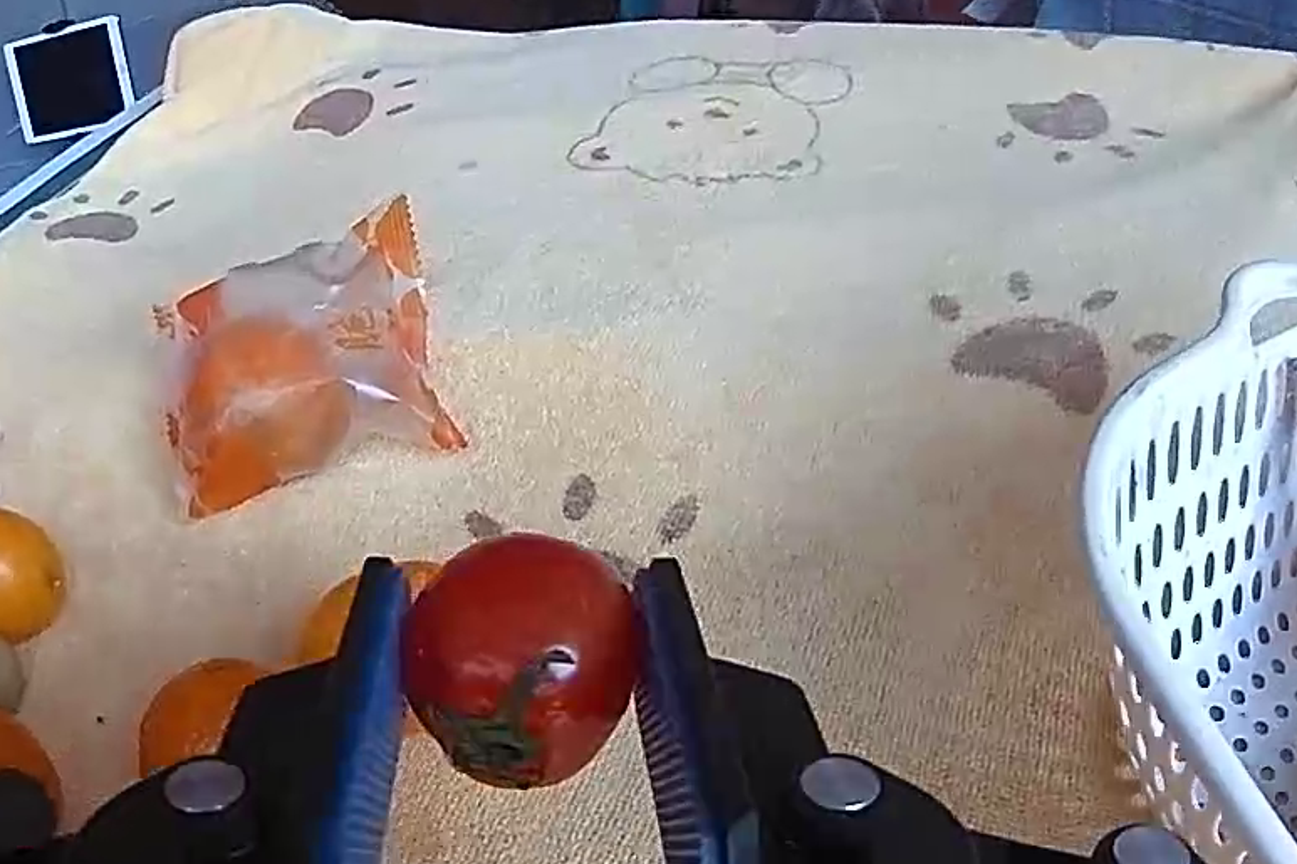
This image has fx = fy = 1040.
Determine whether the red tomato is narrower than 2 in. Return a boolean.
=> True
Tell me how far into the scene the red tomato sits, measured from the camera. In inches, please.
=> 4.4 in.
